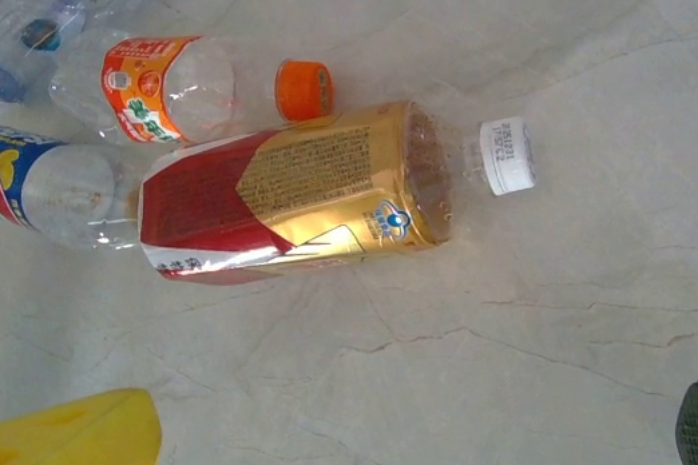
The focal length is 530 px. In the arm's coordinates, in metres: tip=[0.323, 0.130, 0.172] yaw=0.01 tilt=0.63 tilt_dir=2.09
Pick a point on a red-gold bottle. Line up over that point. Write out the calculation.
Red-gold bottle: at (289, 205)
Spot straight below the gripper: (534, 317)
Gap right in the picture ≈ -0.088 m
Gap up in the picture ≈ 0.051 m
Picture right, in the arm's axes = (cos(yaw), sin(yaw)) = (cos(0.01), sin(0.01)) = (1.000, 0.010)
Picture up, in the arm's axes = (-sin(yaw), cos(yaw)) = (-0.010, 1.000)
Move = gap right · picture right + gap up · picture up = -0.088 · (1.000, 0.010) + 0.051 · (-0.010, 1.000) = (-0.089, 0.050) m
New position = tip + move = (0.323, 0.130) + (-0.089, 0.050) = (0.234, 0.180) m
Length of the move = √((-0.089)² + 0.050²) = 0.102 m
Already lined up (within 0.02 m)? 0.102 ≥ 0.02, so no
